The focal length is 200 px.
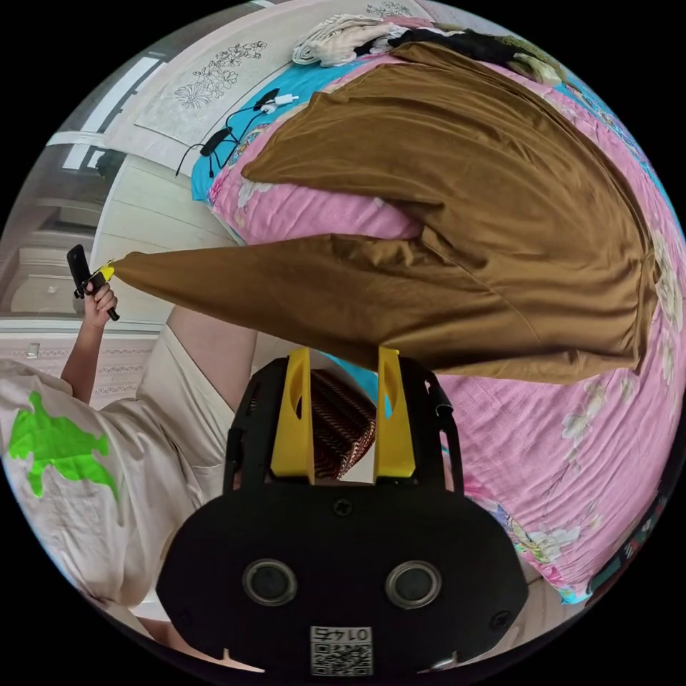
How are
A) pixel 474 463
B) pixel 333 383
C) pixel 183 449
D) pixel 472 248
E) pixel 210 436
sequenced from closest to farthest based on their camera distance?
pixel 472 248, pixel 474 463, pixel 183 449, pixel 210 436, pixel 333 383

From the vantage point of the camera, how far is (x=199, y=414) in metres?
0.308

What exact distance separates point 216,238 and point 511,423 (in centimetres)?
161.7

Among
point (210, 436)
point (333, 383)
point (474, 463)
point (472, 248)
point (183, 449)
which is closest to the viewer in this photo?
point (472, 248)

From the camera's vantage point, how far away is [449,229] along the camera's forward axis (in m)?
0.152

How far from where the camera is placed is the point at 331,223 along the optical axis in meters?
0.239

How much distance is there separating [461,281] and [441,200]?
91 millimetres

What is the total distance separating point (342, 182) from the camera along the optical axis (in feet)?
0.689

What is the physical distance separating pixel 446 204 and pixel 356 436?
0.600 meters

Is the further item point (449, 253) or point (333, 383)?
point (333, 383)

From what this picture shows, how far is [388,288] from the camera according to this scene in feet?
0.613

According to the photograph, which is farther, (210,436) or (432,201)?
(210,436)

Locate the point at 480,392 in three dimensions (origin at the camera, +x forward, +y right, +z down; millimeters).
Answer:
(171, 140, 42)

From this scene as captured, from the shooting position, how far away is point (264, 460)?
60mm

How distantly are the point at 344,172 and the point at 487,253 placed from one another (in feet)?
0.680

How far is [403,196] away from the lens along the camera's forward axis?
171 millimetres

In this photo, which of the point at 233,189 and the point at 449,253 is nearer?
the point at 449,253

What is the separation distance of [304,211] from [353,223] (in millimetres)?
93

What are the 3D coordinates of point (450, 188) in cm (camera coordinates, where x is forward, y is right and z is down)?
(15.6, 11.8, -17.7)

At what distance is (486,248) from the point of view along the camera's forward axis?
0.145m

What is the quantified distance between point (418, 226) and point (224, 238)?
1445mm

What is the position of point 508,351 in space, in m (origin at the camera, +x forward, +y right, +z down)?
(0.150, 0.157, 0.001)

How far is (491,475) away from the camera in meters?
0.165
